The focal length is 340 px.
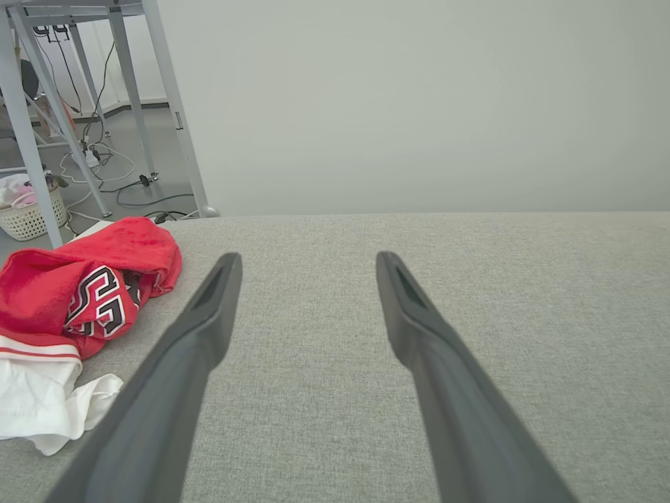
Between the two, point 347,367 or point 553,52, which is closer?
point 347,367

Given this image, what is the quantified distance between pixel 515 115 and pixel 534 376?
0.487 meters

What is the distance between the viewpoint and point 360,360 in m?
0.270

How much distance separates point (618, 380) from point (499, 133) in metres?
0.470

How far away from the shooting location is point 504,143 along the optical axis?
2.037ft

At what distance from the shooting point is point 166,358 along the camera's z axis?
6.5 cm

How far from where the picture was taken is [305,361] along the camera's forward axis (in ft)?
0.887

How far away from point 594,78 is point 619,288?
0.400 m

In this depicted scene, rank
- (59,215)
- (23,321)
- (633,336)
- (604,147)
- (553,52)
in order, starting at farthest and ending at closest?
(59,215) → (604,147) → (553,52) → (633,336) → (23,321)

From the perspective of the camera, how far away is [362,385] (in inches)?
10.01

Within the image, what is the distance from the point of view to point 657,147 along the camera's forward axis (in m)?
0.608

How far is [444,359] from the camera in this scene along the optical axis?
0.072m

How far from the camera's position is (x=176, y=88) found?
596mm

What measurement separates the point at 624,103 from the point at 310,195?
544mm

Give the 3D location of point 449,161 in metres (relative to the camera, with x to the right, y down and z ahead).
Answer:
(0.208, -0.166, 0.649)

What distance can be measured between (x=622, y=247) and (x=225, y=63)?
620mm

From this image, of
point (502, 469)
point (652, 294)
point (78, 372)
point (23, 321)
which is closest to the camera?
point (502, 469)

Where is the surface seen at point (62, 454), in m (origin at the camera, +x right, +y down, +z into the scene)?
(-0.189, 0.143, 0.213)

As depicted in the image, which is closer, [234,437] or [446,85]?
[234,437]

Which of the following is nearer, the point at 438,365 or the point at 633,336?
the point at 438,365

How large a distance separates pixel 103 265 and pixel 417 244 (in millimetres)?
315

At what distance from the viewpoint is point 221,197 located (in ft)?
2.408

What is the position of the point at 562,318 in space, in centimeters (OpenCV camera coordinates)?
(18.8, 5.5, 30.3)
